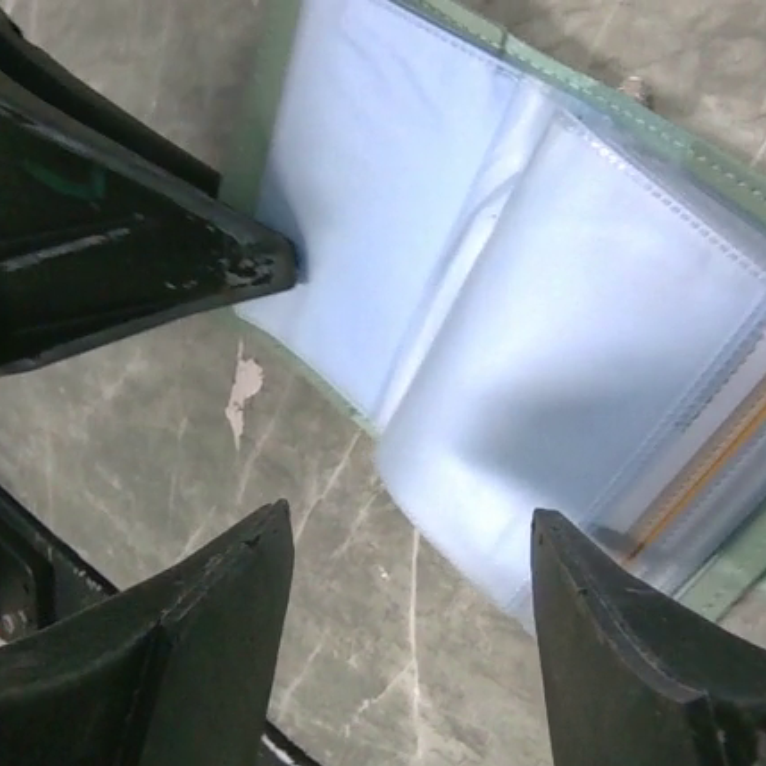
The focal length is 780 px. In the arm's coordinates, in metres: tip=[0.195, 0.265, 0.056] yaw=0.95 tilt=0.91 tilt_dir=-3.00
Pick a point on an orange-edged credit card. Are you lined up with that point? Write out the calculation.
Orange-edged credit card: at (738, 429)
Going straight down, the gripper lands at: (499, 484)
Gap right in the image: about 0.048 m
Gap up in the image: about 0.019 m
Image right, in the arm's axes = (cos(yaw), sin(yaw)) = (cos(0.95), sin(0.95)) = (0.582, 0.813)
Image up, in the arm's axes = (-sin(yaw), cos(yaw)) = (-0.813, 0.582)
Move = gap right * image right + gap up * image up = 0.048 * (0.582, 0.813) + 0.019 * (-0.813, 0.582) = (0.012, 0.050) m
New position = tip + move = (0.195, 0.265) + (0.012, 0.050) = (0.207, 0.315) m
Length of the move = sqrt(0.012^2 + 0.050^2) = 0.051 m
Lined up (within 0.02 m)? 0.051 >= 0.02, so no
